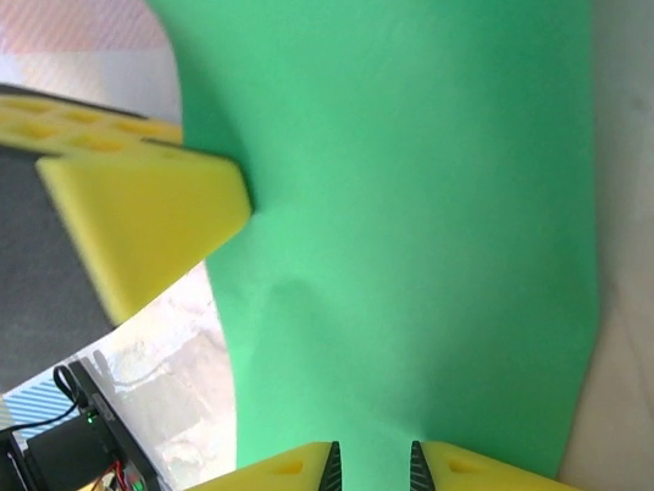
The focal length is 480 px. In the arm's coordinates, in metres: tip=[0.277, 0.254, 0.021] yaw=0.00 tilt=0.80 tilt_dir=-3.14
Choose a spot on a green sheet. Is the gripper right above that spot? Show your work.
Green sheet: pixel (404, 288)
Where the gripper would land: (408, 440)
Error right in the image: about -0.003 m
Error up in the image: about 0.034 m
Image right, in the arm's axes = (cos(yaw), sin(yaw)) = (cos(0.00), sin(0.00)) = (1.000, 0.000)
Image up, in the arm's axes = (-sin(yaw), cos(yaw)) = (0.000, 1.000)
Move = error right * image right + error up * image up = -0.003 * (1.000, 0.000) + 0.034 * (0.000, 1.000) = (-0.003, 0.034) m
Goal = tip + move = (0.277, 0.254) + (-0.003, 0.034) = (0.274, 0.288) m
Distance to move = sqrt((-0.003)^2 + 0.034^2) = 0.034 m
Lined up (within 0.02 m)? 0.034 >= 0.02, so no
